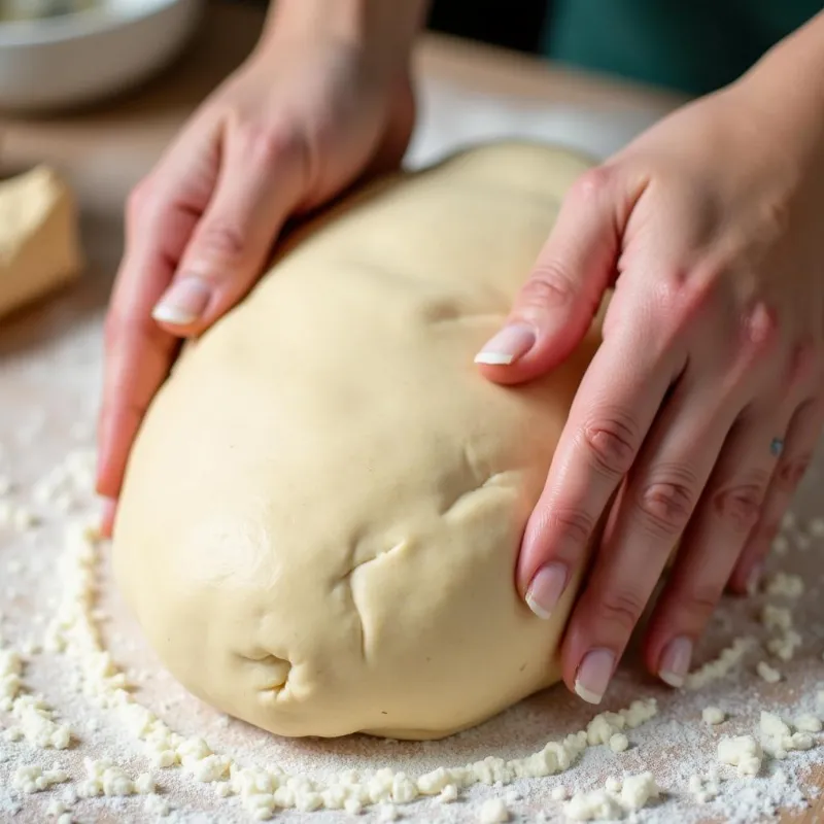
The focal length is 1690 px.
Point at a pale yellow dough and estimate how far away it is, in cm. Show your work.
Location: (361, 469)
Edges: (270, 728), (472, 151)
Size in the image = √((472 − 270)² + (728 − 151)²) = 611 px
Real size ≈ 19.0 cm
Depth = focal length × real size / size in the image = 1690 × 19.0 / 611 = 52.6 cm
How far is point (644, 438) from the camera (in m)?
0.528
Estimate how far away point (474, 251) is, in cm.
58.4
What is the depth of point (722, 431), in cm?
53.1
